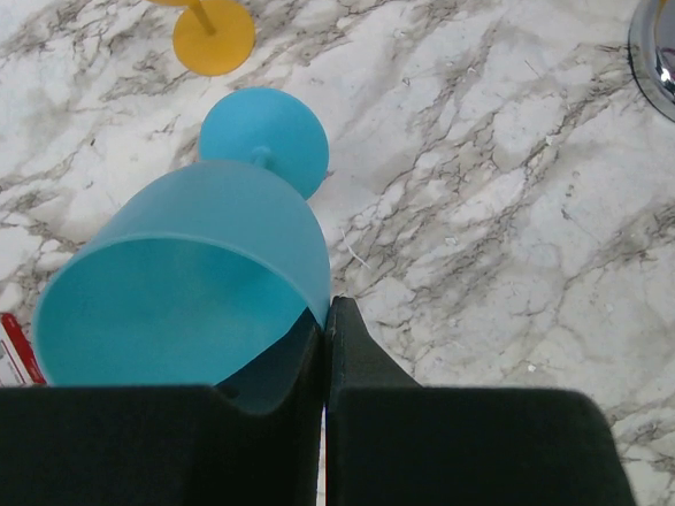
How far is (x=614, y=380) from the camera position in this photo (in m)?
0.357

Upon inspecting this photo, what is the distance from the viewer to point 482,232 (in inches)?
14.75

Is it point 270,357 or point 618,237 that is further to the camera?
point 618,237

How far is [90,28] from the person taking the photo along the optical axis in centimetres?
41.6

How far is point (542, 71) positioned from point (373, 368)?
0.387 m

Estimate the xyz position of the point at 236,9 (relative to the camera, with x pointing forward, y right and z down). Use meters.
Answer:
(0.405, -0.091, -0.219)

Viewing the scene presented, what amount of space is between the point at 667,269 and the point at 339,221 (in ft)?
0.905

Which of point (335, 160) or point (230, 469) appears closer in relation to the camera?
point (230, 469)

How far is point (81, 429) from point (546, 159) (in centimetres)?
40.7

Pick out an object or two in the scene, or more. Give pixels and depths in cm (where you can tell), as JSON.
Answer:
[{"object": "blue wine glass", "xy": [199, 268]}, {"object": "bench", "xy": [498, 199], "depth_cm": 37.6}]

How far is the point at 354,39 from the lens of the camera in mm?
397

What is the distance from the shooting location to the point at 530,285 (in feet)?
1.208

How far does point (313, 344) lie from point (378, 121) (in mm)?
320

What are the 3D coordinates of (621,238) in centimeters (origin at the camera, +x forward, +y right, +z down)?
(36.6, 23.8, -1.2)

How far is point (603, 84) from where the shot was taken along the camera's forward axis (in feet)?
1.242

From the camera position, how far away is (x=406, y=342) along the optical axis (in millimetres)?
371

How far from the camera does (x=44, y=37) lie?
16.46 inches
